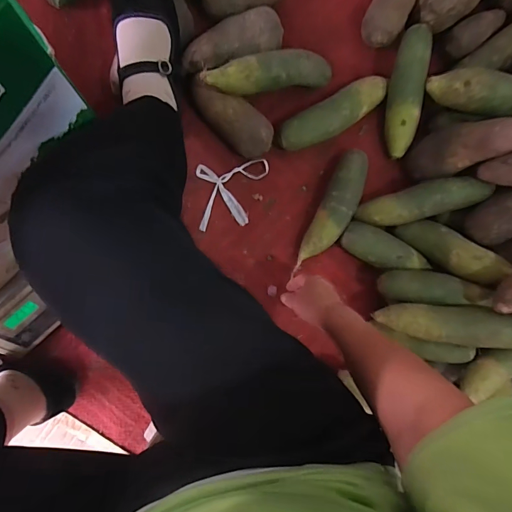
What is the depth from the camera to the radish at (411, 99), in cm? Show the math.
Opposite edges: (418, 23), (394, 159)
Actual size across the line of sight ≈ 23.0 cm
Size in the image = √((418 − 394)² + (159 − 23)²) = 138 px
Focal length ≈ 370 px
Depth = focal length × actual size / size in the image = 370 × 23.0 / 138 = 61.7 cm
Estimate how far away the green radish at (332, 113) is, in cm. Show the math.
Opposite edges: (280, 145), (387, 84)
Actual size across the line of sight ≈ 20.3 cm
Size in the image = √((387 − 280)² + (145 − 84)²) = 123 px
Depth = focal length × actual size / size in the image = 370 × 20.3 / 123 = 61.1 cm
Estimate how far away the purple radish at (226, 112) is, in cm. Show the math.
Opposite edges: (190, 79), (268, 151)
Actual size across the line of sight ≈ 17.3 cm
Size in the image = √((268 − 190)² + (151 − 79)²) = 106 px
Depth = focal length × actual size / size in the image = 370 × 17.3 / 106 = 60.4 cm
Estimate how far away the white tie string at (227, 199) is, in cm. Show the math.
Opposite edges: (195, 171), (269, 171)
Actual size across the line of sight ≈ 12.7 cm
Size in the image = 269 − 195 = 74 px
Depth = focal length × actual size / size in the image = 370 × 12.7 / 74 = 63.5 cm
